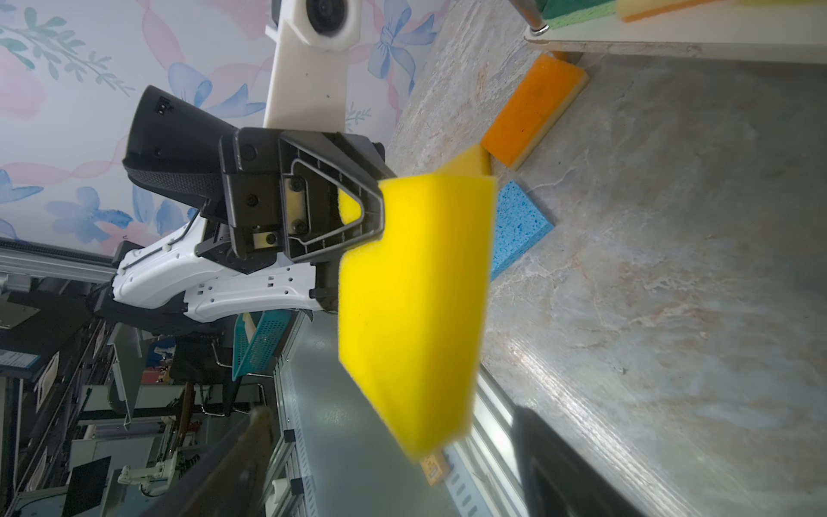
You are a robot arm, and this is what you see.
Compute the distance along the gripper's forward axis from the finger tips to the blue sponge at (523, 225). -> 24.9 cm
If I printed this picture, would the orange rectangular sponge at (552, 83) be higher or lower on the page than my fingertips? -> higher
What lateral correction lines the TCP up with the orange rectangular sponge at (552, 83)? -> 19.0 cm to the right
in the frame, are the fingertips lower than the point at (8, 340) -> yes
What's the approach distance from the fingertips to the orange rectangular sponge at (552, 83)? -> 31.9 cm
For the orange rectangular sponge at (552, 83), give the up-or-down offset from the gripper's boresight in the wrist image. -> 10.7 cm up
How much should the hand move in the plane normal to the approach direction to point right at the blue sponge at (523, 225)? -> 15.5 cm to the right, 2.9 cm down
